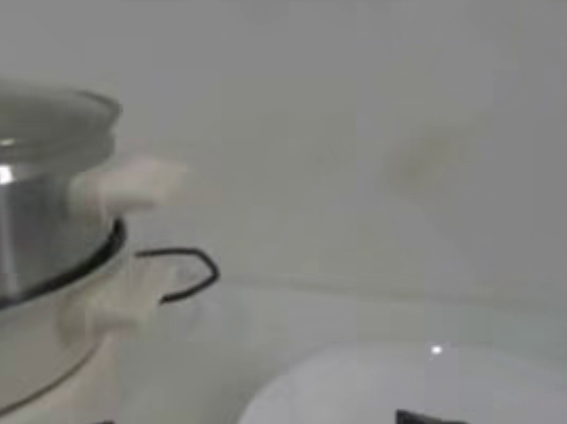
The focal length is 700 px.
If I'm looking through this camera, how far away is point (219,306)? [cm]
68.6 cm
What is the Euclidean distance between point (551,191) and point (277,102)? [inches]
11.1 in
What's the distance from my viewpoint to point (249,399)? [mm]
525 mm
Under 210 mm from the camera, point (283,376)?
nope
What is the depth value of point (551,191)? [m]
0.710 m
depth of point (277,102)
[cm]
69.4 cm
